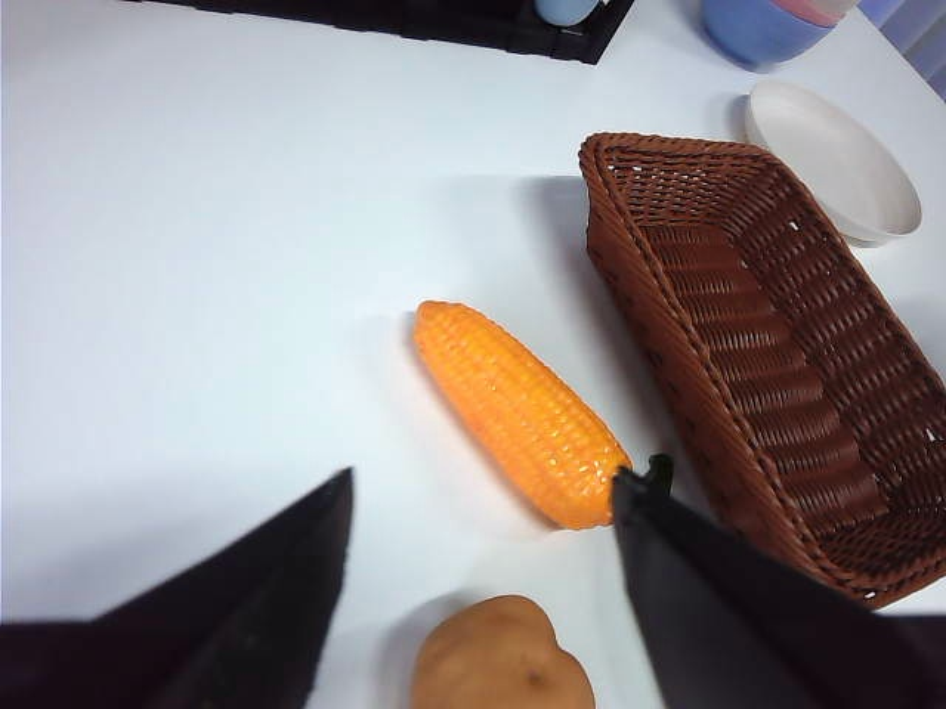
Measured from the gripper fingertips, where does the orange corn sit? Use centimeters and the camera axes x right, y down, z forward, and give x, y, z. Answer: 3.3, 1.7, 16.3
